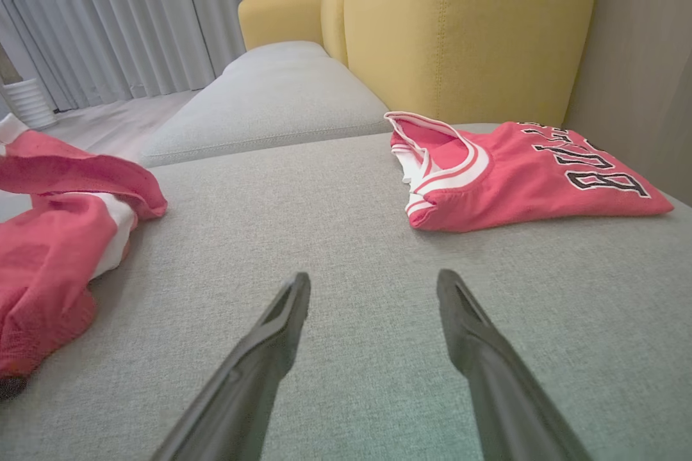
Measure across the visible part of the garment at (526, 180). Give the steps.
Real size: about 22.3 cm
Edge pixels: (403, 169), (659, 192)
Apparent size = sqrt((659 - 403)^2 + (192 - 169)^2) = 257 px
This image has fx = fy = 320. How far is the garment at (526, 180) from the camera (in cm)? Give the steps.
Depth = focal length * real size / apparent size = 320 * 22.3 / 257 = 27.8 cm
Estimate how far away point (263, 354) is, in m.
0.076
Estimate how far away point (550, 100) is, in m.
0.615
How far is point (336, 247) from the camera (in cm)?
23.7
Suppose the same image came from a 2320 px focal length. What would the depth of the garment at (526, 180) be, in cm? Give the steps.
Depth = focal length * real size / apparent size = 2320 * 22.3 / 257 = 201.3 cm
